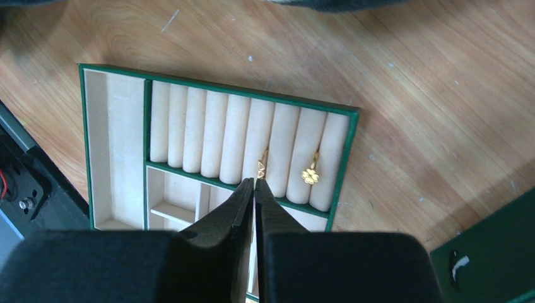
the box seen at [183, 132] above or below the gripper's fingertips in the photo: Above
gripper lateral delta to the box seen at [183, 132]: Left 5.4 centimetres
